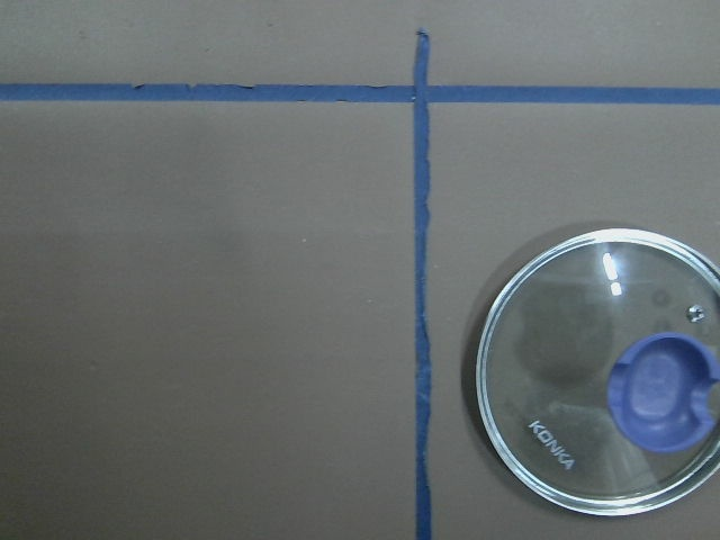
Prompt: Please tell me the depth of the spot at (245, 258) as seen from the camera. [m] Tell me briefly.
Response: From the viewpoint of this photo, the spot at (245, 258) is 0.310 m away.

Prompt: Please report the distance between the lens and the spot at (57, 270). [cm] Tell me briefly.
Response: The estimated depth of the spot at (57, 270) from the camera is 30.6 cm.

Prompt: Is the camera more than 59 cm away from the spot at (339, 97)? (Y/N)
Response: N

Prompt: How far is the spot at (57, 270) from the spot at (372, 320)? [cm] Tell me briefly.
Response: The distance separating the spot at (57, 270) and the spot at (372, 320) is roughly 18.7 cm.

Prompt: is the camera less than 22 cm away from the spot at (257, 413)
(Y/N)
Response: N

